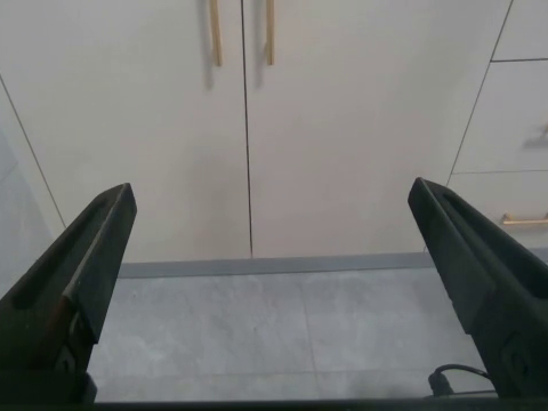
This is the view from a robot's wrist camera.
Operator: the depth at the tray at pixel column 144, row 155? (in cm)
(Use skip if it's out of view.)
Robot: skip
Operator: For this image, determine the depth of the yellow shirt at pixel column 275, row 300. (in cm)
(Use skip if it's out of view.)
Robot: skip
